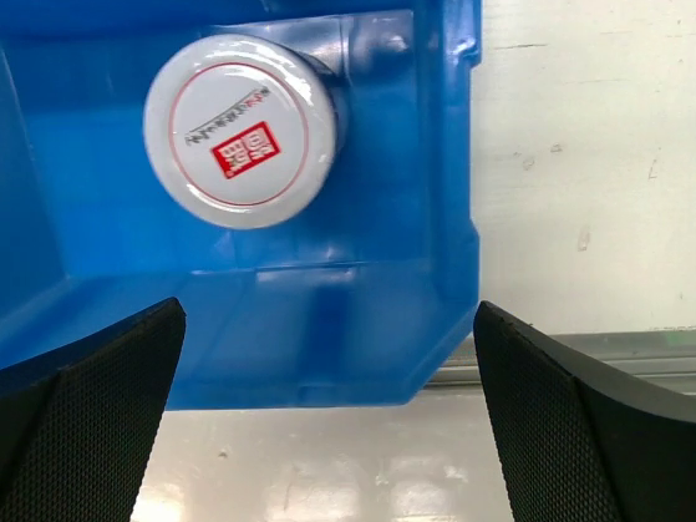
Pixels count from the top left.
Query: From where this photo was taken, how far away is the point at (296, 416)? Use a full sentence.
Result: The distance between the lens and the point at (296, 416) is 0.30 m.
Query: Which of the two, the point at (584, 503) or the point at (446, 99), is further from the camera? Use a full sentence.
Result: Between the point at (584, 503) and the point at (446, 99), the greater distance from the camera belongs to the point at (446, 99).
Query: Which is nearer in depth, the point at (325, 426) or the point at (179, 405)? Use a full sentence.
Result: Between the point at (325, 426) and the point at (179, 405), the one closer to the camera is the point at (179, 405).
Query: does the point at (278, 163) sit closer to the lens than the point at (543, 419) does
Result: No
